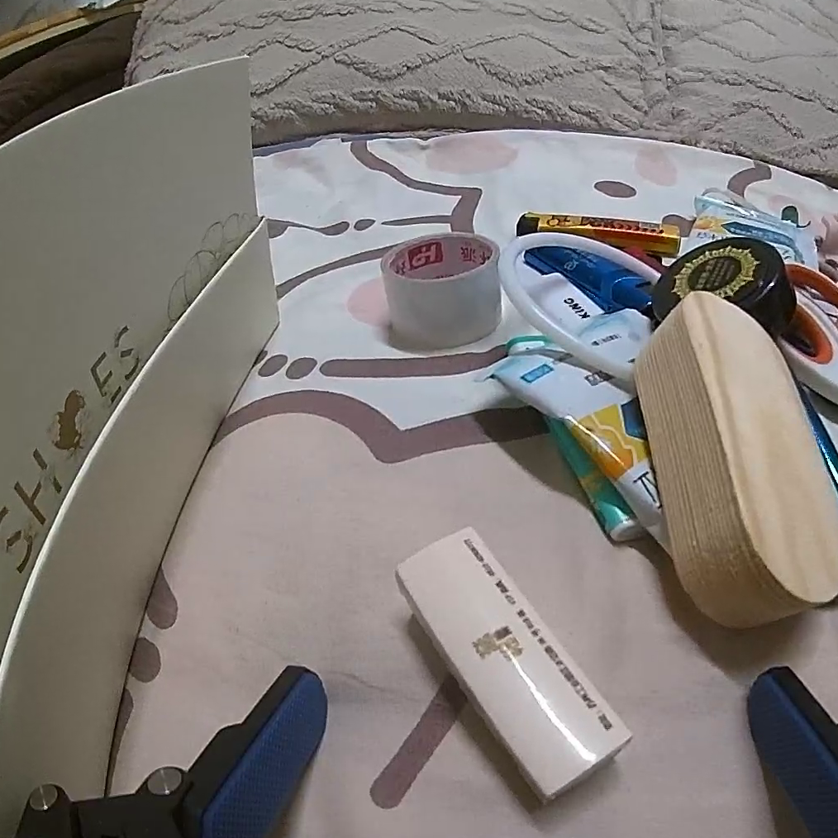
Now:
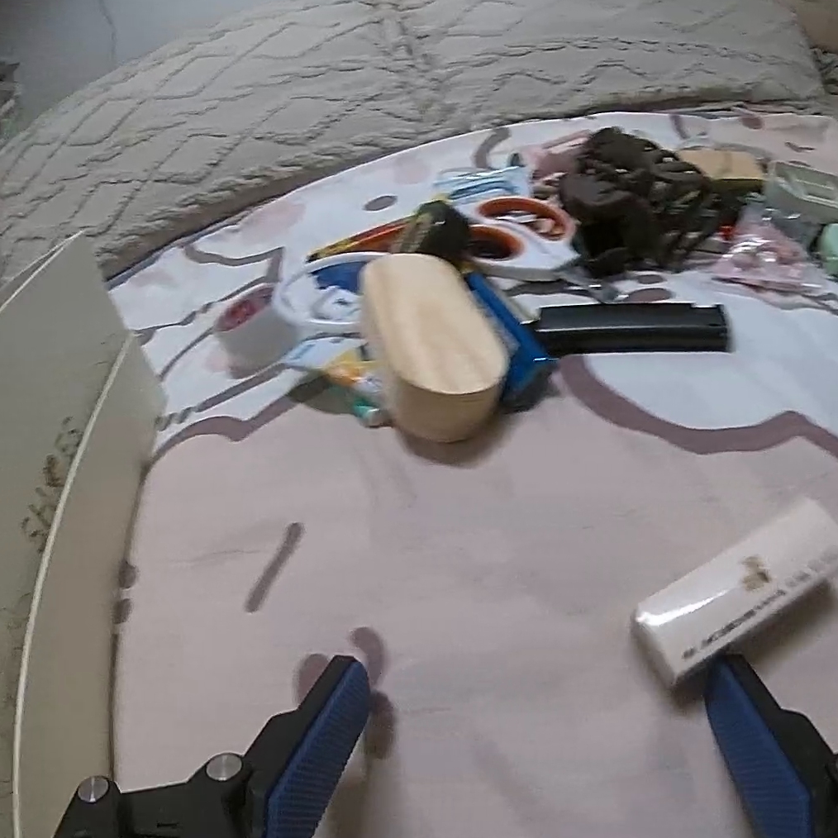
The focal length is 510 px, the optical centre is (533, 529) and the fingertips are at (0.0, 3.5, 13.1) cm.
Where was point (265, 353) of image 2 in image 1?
[448, 330]
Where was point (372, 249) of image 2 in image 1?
[615, 245]
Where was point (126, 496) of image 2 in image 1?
[186, 466]
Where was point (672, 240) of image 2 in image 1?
out of view
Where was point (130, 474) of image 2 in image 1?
[199, 431]
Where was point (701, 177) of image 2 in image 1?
out of view
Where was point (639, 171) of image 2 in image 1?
out of view
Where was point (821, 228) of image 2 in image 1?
out of view
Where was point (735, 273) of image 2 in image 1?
out of view
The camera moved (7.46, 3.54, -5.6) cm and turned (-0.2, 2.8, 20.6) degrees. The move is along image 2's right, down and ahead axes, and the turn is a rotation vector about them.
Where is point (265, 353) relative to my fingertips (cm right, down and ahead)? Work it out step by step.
Same point in image 1: (448, 330)
Lens distortion: too large to triangulate
Depth ~ 21.9 cm
Right of the camera ~ -13.4 cm
Down from the camera ~ -8.8 cm
Offset = (right, down, depth) - fingertips = (-13.4, -8.8, 21.9) - (0.0, 3.5, 13.1) = (-13.4, -12.3, 8.8) cm
Between the fingers? no
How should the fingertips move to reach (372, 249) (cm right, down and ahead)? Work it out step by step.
Same point in image 1: (615, 245)
Lens distortion: too large to triangulate
Depth ~ 26.4 cm
Right of the camera ~ -9.8 cm
Down from the camera ~ -17.0 cm
Offset = (right, down, depth) - fingertips = (-9.8, -17.0, 26.4) - (0.0, 3.5, 13.1) = (-9.8, -20.5, 13.3) cm
Between the fingers? no
